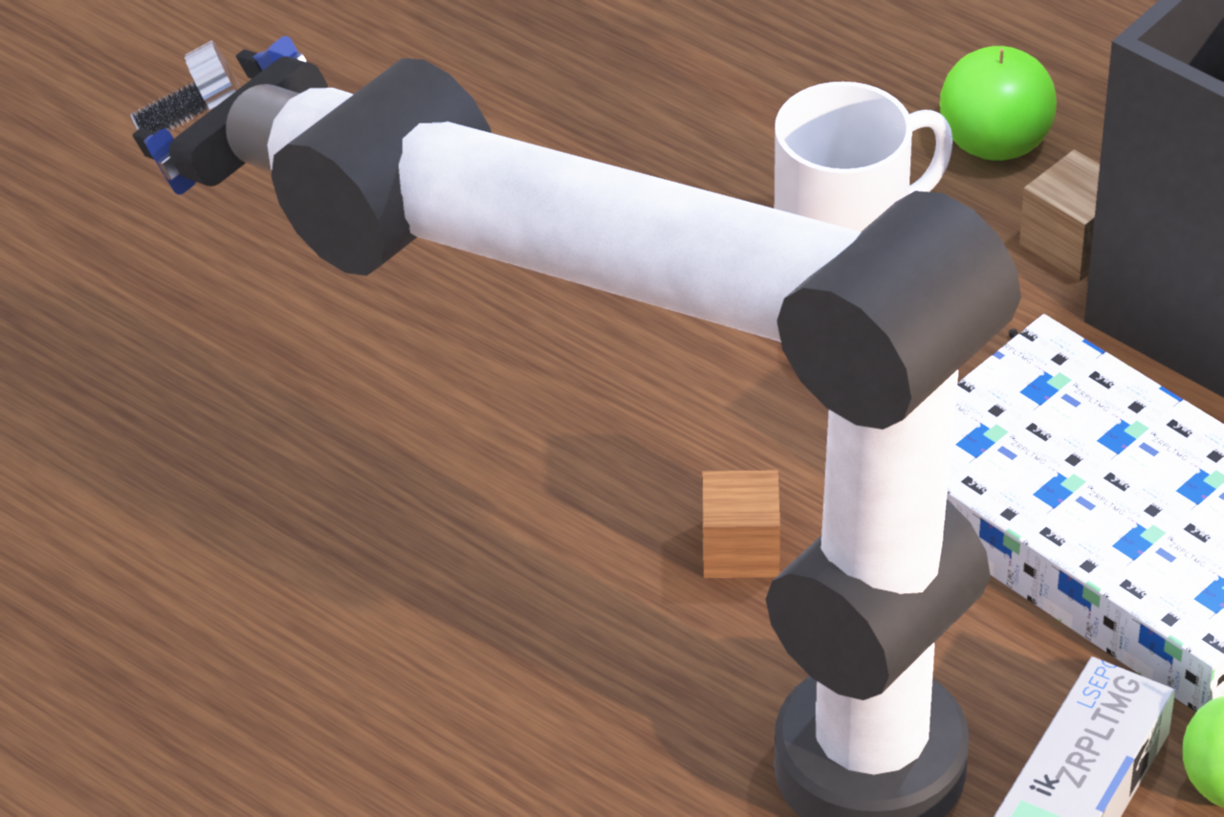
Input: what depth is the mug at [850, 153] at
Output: Around 2.22 meters
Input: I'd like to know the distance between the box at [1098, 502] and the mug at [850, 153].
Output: Around 0.32 meters
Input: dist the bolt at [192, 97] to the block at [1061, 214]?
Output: Around 0.53 meters
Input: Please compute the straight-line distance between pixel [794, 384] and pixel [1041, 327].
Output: Around 0.15 meters
